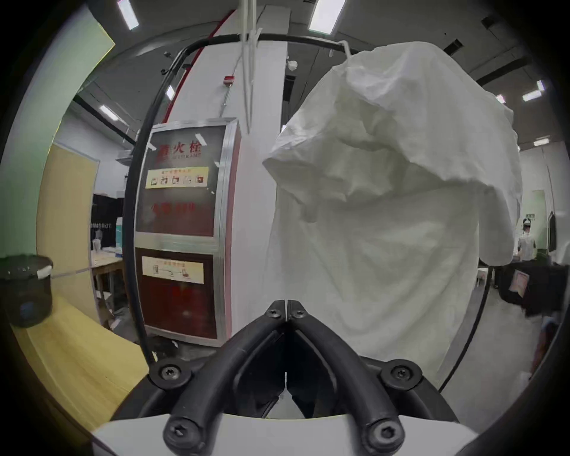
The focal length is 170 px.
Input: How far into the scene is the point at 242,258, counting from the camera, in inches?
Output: It's roughly 44 in from the lens.
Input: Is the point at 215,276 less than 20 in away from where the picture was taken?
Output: nope
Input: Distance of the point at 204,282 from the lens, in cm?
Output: Looks like 87 cm.
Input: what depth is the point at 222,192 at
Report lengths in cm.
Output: Somewhere near 89 cm.
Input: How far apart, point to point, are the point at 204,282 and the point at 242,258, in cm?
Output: Estimated: 33 cm.
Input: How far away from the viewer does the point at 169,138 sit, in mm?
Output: The point at 169,138 sits about 836 mm away.
